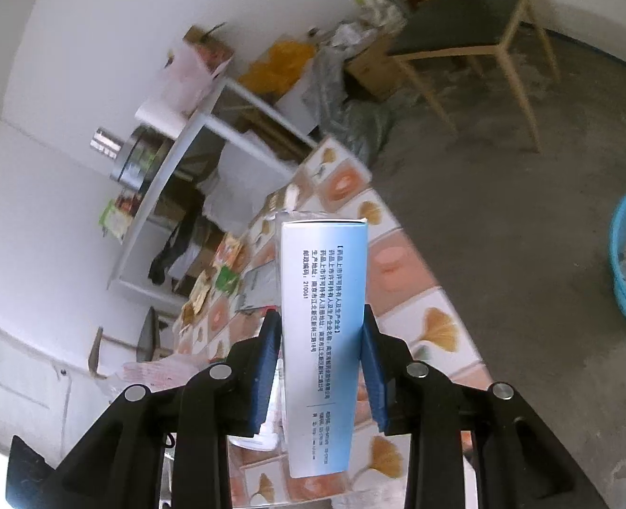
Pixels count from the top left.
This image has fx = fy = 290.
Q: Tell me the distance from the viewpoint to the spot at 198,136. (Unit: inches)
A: 72.4 in.
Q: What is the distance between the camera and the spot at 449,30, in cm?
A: 51.6 cm.
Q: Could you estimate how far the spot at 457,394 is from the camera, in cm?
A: 6.9 cm.
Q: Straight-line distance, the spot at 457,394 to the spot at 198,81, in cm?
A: 106.6 cm.
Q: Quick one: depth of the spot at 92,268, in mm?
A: 1812 mm.
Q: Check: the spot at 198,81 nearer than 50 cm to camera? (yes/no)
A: No.
